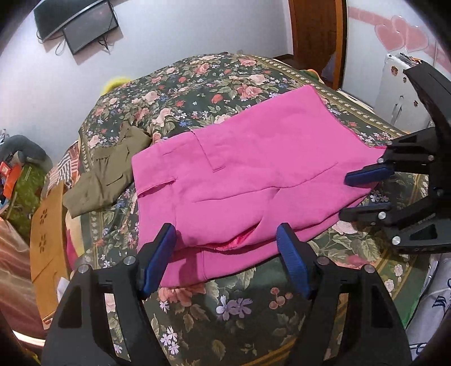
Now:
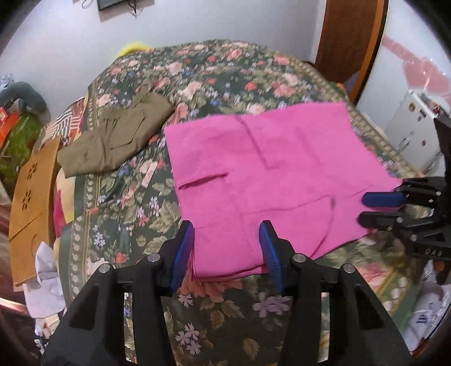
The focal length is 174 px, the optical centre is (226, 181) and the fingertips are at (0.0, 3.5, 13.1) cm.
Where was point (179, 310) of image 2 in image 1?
[161, 315]
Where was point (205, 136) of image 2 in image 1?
[161, 153]
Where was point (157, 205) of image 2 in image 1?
[139, 228]
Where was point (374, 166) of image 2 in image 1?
[354, 143]
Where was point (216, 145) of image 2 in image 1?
[170, 158]
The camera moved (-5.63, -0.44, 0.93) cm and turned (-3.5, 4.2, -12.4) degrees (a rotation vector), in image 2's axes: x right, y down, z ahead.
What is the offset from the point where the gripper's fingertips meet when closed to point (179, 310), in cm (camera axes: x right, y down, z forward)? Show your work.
In image 1: (161, 315)
Lens distortion: too large to triangulate
Estimated depth ~ 11.1 cm
Right of the camera ~ -3.9 cm
Down from the camera ~ 10.7 cm
From the fingertips = (right, down, depth) - fingertips = (-3.9, 10.7, 11.1) - (0.0, 3.5, 13.1) = (-3.9, 7.2, -2.0) cm
Is that point where the fingertips would close? no
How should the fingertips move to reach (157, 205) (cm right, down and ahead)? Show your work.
In image 1: (139, 228)
Lens distortion: too large to triangulate
Estimated depth ~ 18.0 cm
Right of the camera ~ -7.6 cm
Down from the camera ~ 2.6 cm
From the fingertips = (right, down, depth) - fingertips = (-7.6, 2.6, 18.0) - (0.0, 3.5, 13.1) = (-7.6, -0.9, 4.9) cm
Is that point where the fingertips would close? no
